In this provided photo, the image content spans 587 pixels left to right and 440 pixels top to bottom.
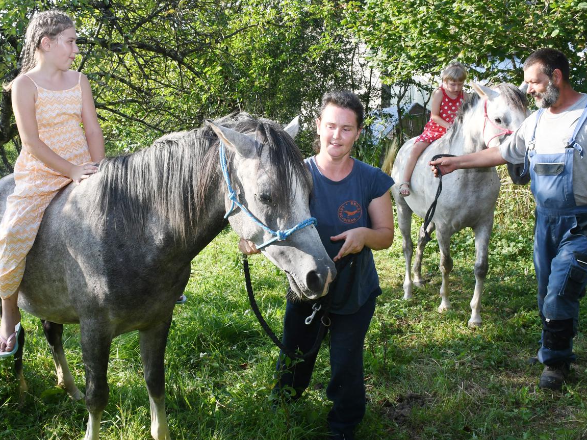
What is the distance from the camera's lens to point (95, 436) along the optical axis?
8.62 ft

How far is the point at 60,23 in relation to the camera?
8.59 ft

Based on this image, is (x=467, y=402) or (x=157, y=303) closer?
(x=157, y=303)

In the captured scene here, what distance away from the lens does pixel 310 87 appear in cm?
1249

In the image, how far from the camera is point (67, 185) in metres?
2.76

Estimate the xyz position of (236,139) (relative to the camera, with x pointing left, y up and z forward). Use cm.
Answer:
(24, 33, 203)

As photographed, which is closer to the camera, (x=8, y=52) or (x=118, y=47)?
(x=8, y=52)

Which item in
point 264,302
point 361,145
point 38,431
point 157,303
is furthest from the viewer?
point 361,145

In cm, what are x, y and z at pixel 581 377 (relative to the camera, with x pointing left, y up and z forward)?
(-200, -109, 354)

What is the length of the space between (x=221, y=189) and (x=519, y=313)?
3.59 meters

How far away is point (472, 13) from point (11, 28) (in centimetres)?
504

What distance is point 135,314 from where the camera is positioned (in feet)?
7.94

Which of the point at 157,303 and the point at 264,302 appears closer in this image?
the point at 157,303

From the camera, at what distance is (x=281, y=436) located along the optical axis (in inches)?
104

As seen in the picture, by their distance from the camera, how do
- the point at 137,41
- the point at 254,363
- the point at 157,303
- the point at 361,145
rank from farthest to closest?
the point at 361,145 > the point at 137,41 > the point at 254,363 > the point at 157,303

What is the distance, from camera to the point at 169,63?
24.5 ft

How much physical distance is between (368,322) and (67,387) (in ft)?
7.30

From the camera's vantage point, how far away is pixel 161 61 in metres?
7.16

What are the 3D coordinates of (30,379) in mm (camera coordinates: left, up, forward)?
(1890, -1141, 3493)

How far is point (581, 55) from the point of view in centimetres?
715

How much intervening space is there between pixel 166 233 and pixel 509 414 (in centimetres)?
237

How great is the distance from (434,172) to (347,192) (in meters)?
1.38

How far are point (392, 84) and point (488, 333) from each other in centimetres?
867
